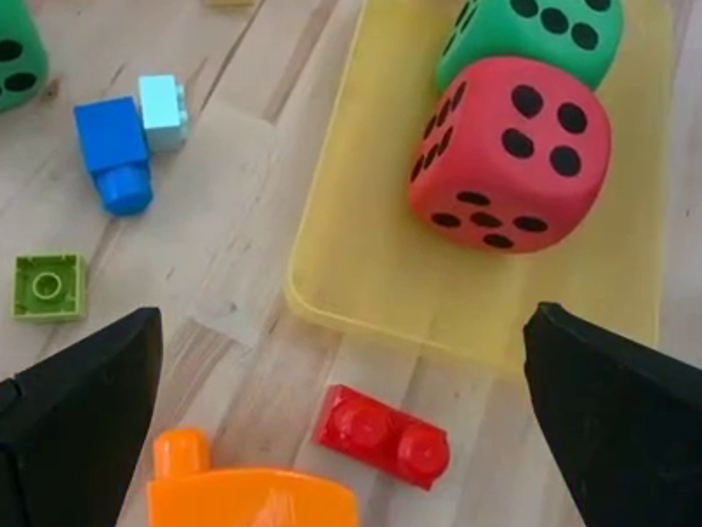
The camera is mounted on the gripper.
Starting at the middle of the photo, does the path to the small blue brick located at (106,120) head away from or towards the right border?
Away from
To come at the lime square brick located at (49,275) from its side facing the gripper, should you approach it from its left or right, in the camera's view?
Right
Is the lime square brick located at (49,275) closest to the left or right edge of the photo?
Left
